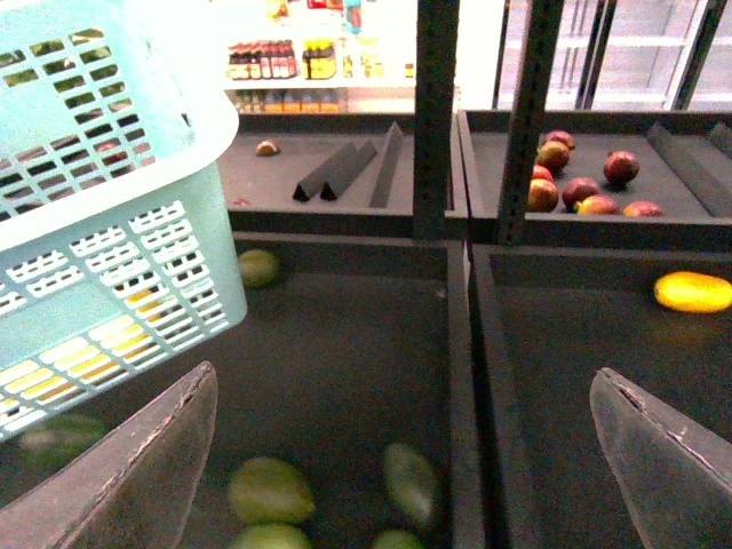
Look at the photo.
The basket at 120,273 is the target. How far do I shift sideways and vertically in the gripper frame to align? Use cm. 15.9 cm left, 6.6 cm down.
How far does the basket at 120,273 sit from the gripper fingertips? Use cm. 24.0 cm.
